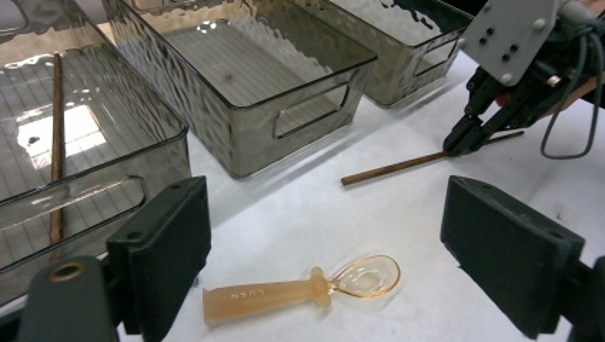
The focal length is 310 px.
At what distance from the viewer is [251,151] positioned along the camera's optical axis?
0.239 m

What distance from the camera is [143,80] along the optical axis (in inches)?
8.09

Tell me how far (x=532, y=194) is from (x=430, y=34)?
0.815 feet

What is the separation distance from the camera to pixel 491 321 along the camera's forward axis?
211mm

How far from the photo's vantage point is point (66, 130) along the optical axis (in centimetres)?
26.2

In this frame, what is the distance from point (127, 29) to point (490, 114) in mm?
412

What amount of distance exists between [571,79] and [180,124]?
0.886 ft

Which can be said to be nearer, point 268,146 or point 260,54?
point 268,146

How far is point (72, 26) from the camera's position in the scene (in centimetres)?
31.7

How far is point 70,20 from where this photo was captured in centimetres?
30.9

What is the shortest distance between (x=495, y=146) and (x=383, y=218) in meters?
0.185

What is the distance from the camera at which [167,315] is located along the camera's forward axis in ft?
0.233

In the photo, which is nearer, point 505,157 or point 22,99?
point 22,99

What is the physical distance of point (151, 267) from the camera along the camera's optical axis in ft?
0.210

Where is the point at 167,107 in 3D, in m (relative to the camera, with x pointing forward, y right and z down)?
(0.193, -0.084, -0.040)

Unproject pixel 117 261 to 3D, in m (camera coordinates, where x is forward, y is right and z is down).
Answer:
(0.063, -0.038, 0.019)

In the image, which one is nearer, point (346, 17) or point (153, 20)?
point (346, 17)
